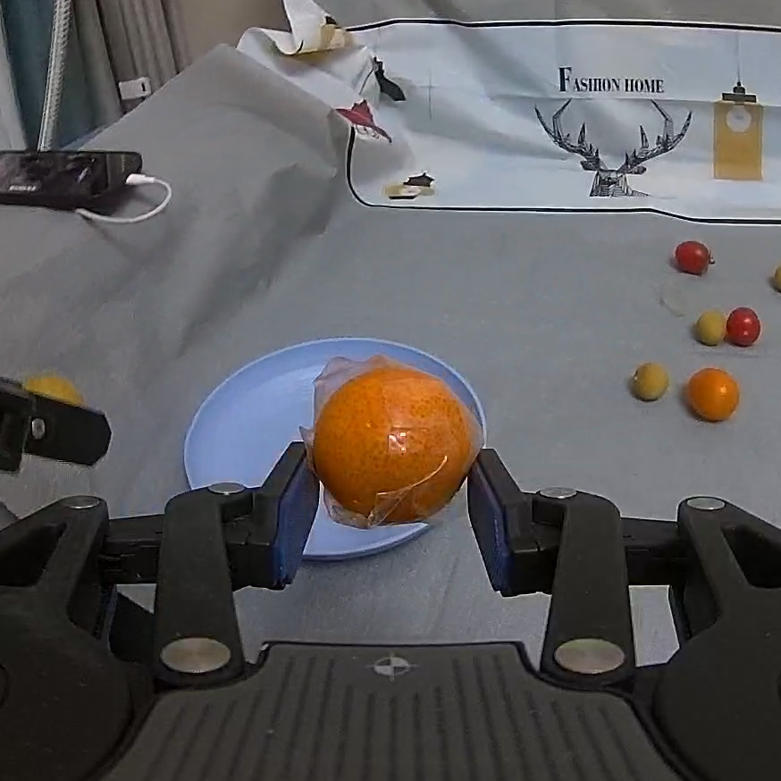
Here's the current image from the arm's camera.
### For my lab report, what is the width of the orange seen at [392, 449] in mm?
32mm

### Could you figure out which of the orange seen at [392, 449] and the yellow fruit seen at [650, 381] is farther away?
the yellow fruit

